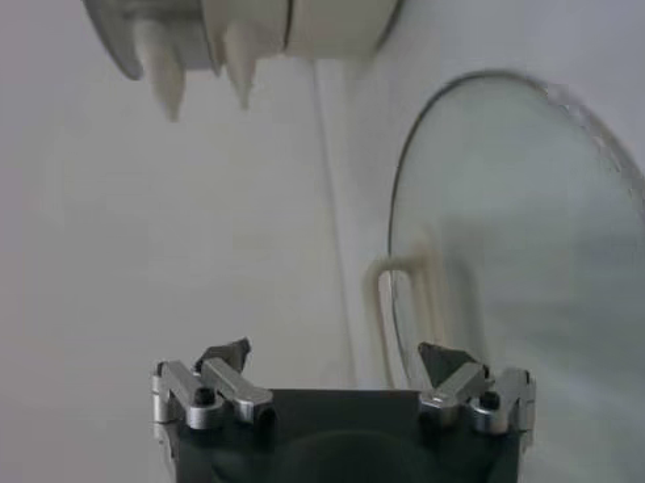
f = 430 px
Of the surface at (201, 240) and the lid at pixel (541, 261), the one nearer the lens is the lid at pixel (541, 261).
